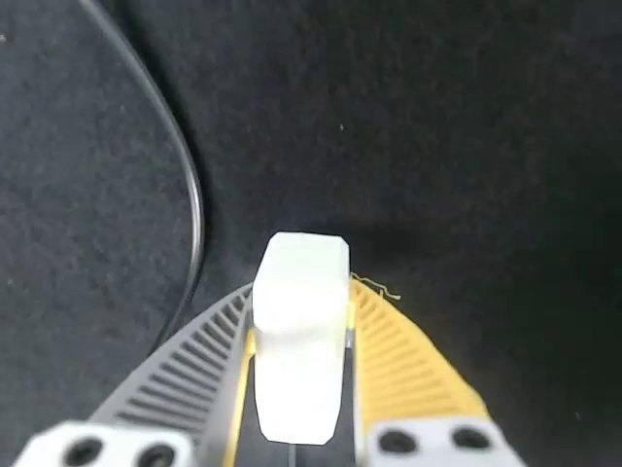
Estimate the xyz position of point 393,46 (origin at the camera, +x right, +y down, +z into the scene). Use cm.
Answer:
(2.1, -4.8, 11.2)

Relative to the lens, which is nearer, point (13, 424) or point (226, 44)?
point (226, 44)

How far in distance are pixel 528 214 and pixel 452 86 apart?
4.1 cm

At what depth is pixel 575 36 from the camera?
0.356ft

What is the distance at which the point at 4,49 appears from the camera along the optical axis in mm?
117

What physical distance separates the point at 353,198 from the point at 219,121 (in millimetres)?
43

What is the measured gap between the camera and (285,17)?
0.11m

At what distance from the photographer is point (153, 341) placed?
0.464 ft

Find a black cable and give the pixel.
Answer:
(194, 195)

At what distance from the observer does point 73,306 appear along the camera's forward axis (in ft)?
0.46

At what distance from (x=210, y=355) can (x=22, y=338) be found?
87mm

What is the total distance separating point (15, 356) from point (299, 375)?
10.2 centimetres

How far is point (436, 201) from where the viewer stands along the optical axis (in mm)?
122

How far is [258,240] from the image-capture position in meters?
0.13

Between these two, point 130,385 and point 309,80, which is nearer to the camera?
point 130,385

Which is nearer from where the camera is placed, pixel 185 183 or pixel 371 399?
pixel 371 399

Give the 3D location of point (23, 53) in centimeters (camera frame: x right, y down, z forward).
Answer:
(-7.6, -4.8, 11.7)

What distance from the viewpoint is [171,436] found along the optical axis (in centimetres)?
7.5

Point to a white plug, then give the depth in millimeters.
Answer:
(298, 330), 105 millimeters
